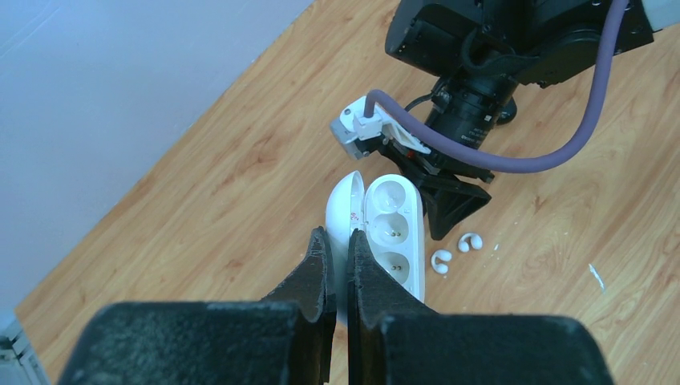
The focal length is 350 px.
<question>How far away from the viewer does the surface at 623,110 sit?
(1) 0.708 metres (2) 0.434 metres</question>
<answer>2</answer>
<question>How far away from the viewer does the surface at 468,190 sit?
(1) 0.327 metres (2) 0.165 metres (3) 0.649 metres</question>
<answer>1</answer>
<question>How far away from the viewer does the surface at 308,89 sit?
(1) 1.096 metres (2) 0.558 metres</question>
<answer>2</answer>
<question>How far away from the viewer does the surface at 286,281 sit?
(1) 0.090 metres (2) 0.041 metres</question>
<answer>1</answer>
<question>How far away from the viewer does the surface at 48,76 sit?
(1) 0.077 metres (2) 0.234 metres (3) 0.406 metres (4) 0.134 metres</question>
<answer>3</answer>
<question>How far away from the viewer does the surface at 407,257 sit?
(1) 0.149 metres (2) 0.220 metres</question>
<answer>1</answer>
